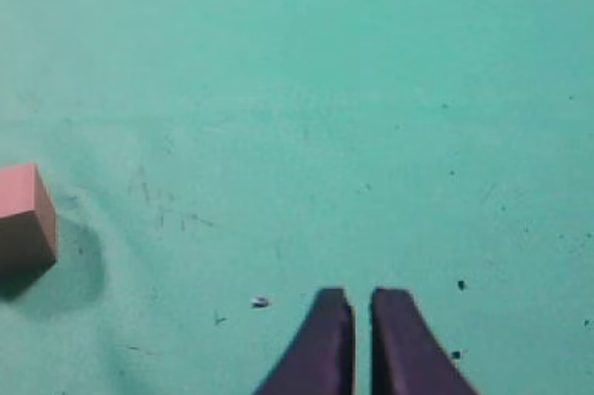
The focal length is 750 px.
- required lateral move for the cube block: left
